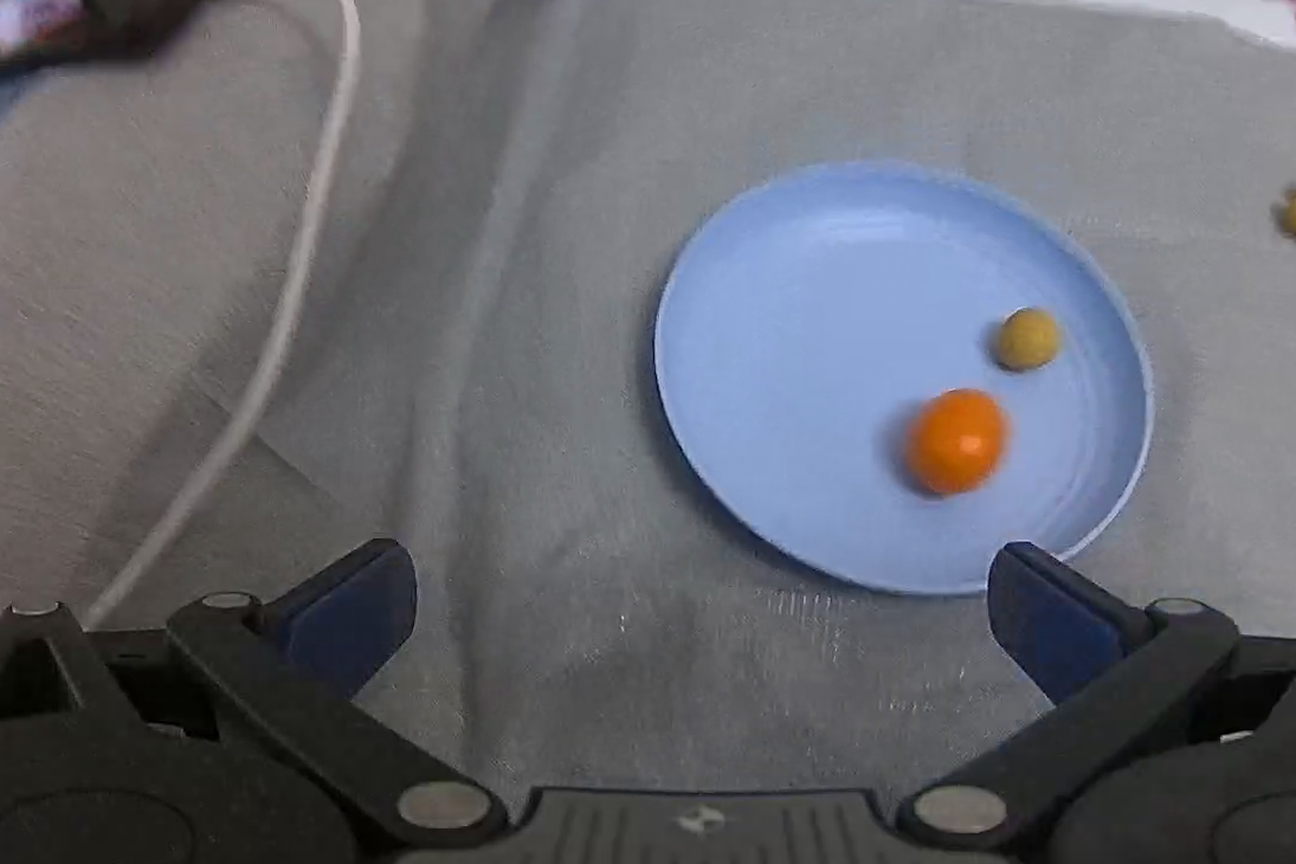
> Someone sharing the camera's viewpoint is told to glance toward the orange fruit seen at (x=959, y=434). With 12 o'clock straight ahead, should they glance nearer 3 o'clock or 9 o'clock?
3 o'clock
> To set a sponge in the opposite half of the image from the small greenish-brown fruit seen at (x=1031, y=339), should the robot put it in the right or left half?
left
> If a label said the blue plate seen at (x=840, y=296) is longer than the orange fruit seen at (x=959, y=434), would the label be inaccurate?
no
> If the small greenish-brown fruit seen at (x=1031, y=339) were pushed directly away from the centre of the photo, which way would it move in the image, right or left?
right
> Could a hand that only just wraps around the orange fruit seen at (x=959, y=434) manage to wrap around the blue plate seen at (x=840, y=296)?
no
